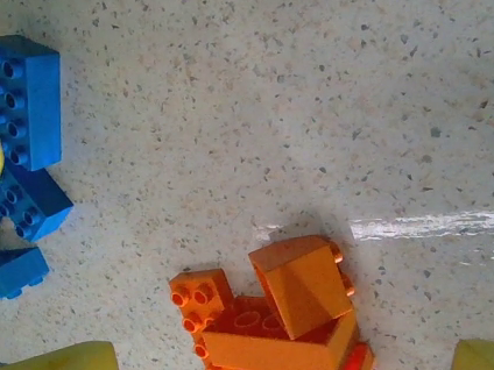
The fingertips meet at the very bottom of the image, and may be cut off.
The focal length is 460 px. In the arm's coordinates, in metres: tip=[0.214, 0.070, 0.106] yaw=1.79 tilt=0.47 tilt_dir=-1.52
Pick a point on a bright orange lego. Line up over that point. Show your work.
Bright orange lego: pixel (245, 340)
Going straight down, the gripper lands at: (398, 196)
Error right in the image ~ -0.055 m
Error up in the image ~ -0.066 m
Image right, in the arm's axes = (cos(yaw), sin(yaw)) = (cos(1.79), sin(1.79)) = (-0.217, 0.976)
Image up, in the arm's axes = (-sin(yaw), cos(yaw)) = (-0.976, -0.217)
Move = error right * image right + error up * image up = -0.055 * (-0.217, 0.976) + (-0.066) * (-0.976, -0.217) = (0.076, -0.039) m
Target = tip + move = (0.214, 0.070) + (0.076, -0.039) = (0.290, 0.031) m
Length of the move = sqrt(0.076**2 + (-0.039)**2) = 0.085 m
Lined up before the move (within 0.02 m)? 0.085 >= 0.02, so no
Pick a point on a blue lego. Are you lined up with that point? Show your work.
Blue lego: pixel (22, 84)
Going straight down, the gripper lands at: (398, 196)
Error right in the image ~ -0.181 m
Error up in the image ~ 0.036 m
Image right, in the arm's axes = (cos(yaw), sin(yaw)) = (cos(1.79), sin(1.79)) = (-0.217, 0.976)
Image up, in the arm's axes = (-sin(yaw), cos(yaw)) = (-0.976, -0.217)
Move = error right * image right + error up * image up = -0.181 * (-0.217, 0.976) + 0.036 * (-0.976, -0.217) = (0.004, -0.184) m
Target = tip + move = (0.214, 0.070) + (0.004, -0.184) = (0.218, -0.114) m
Length of the move = sqrt(0.004**2 + (-0.184)**2) = 0.184 m
Lined up (within 0.02 m)? 0.184 >= 0.02, so no
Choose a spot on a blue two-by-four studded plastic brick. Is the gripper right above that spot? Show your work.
Blue two-by-four studded plastic brick: pixel (30, 197)
Going straight down, the gripper lands at: (398, 196)
Error right in the image ~ -0.200 m
Error up in the image ~ -0.027 m
Image right, in the arm's axes = (cos(yaw), sin(yaw)) = (cos(1.79), sin(1.79)) = (-0.217, 0.976)
Image up, in the arm's axes = (-sin(yaw), cos(yaw)) = (-0.976, -0.217)
Move = error right * image right + error up * image up = -0.200 * (-0.217, 0.976) + (-0.027) * (-0.976, -0.217) = (0.070, -0.189) m
Target = tip + move = (0.214, 0.070) + (0.070, -0.189) = (0.284, -0.119) m
Length of the move = sqrt(0.070**2 + (-0.189)**2) = 0.202 m
Lined up (within 0.02 m)? 0.202 >= 0.02, so no
